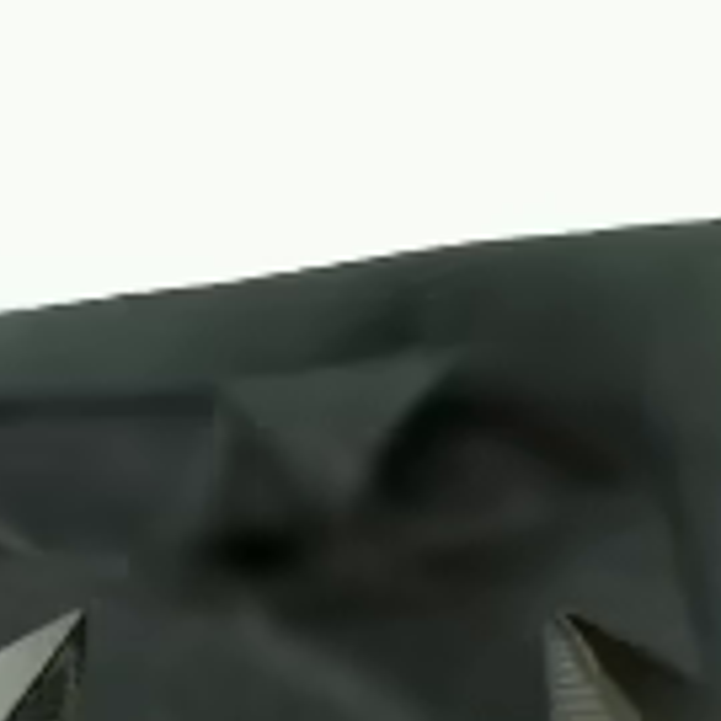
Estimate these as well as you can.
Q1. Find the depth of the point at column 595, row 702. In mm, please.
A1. 171 millimetres

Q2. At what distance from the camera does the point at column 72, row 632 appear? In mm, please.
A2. 182 millimetres

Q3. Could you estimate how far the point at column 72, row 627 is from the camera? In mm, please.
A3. 183 millimetres

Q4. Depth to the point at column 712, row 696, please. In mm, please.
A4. 159 millimetres

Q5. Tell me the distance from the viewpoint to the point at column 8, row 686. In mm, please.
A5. 158 millimetres

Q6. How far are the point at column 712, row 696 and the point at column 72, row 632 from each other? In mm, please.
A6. 92 millimetres

